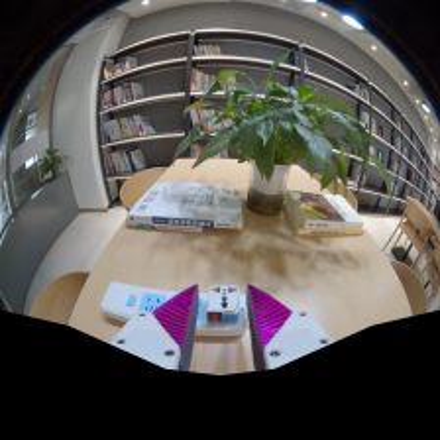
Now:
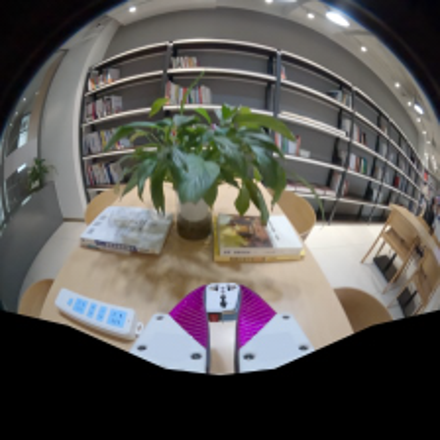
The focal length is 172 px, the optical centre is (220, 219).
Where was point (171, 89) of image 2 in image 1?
[197, 76]
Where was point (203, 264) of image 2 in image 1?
[288, 238]
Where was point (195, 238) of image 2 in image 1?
[268, 214]
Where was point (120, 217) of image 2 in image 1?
[178, 191]
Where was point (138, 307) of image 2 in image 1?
hidden
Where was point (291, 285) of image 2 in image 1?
[362, 256]
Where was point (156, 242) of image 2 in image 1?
[236, 216]
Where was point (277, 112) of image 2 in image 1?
hidden
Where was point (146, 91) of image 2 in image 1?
[168, 78]
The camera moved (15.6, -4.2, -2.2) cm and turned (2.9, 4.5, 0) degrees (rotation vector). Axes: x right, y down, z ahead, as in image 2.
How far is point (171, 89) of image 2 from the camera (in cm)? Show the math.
In image 1: (197, 76)
Lens distortion: too large to triangulate
Estimated depth ≈ 125.6 cm
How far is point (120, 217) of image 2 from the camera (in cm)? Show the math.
In image 1: (178, 191)
Lens distortion: too large to triangulate
Estimated depth ≈ 45.4 cm
